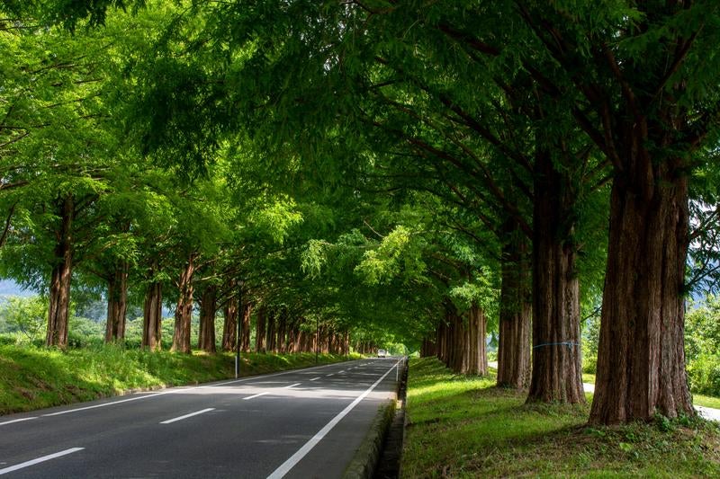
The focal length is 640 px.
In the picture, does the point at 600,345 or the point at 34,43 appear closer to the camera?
the point at 600,345

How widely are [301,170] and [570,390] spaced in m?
6.04

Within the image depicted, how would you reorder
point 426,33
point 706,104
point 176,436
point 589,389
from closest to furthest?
point 426,33, point 706,104, point 176,436, point 589,389

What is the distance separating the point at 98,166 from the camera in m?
16.3

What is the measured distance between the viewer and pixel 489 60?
6508 mm

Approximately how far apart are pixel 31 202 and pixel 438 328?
41.3 metres

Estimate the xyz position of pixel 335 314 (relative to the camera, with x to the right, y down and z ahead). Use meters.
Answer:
(-2.76, 8.44, 71.31)

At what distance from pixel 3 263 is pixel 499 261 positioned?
58.0ft

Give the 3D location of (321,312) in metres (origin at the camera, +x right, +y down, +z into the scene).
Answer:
(-4.21, 8.02, 70.25)

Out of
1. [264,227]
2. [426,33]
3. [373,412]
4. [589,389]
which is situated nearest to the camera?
[426,33]

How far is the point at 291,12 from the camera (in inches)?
223

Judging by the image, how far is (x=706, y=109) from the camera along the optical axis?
7.20 metres

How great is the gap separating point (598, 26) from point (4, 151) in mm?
13984

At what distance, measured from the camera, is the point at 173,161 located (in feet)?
27.6

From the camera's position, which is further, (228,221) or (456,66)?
(228,221)

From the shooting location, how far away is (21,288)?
26.0 m

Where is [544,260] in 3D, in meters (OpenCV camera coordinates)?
(3.28, 0.37, 11.37)

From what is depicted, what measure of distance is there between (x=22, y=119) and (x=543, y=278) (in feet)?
35.8

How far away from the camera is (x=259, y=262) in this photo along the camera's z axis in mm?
31672

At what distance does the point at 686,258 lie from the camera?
300 inches

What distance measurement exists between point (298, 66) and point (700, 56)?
11.3ft

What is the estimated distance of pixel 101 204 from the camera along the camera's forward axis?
764 inches
